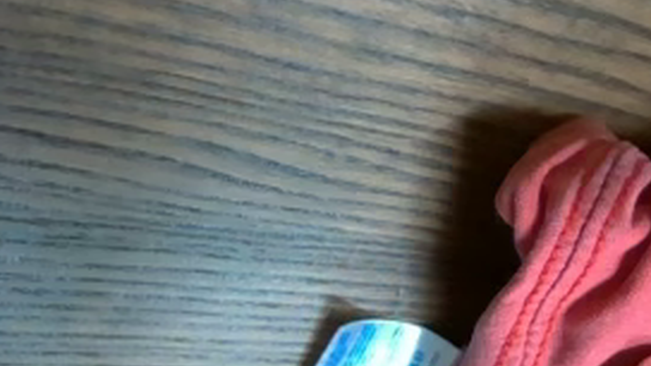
**Which is nearer to the camera, would you say: pixel (259, 252) or pixel (544, 324)?**
pixel (544, 324)

**40cm: is pixel (295, 249) farther than that from the camera? (yes/no)**
no

**Can you tell me whether pixel (424, 324) or pixel (106, 125) is closer to the camera?**
pixel (106, 125)

**Camera-to-pixel (324, 8) range? [centimeters]**
14.7cm

**What's the depth of pixel (75, 288) in this frame? [centimeters]**
16.4cm

**How far apart are pixel (544, 324) and pixel (424, 324) in real space, point to point? [centimeters]**
4.5cm

**Give me the direct distance from pixel (259, 252) to pixel (75, 288). [centimeters]**
3.7cm

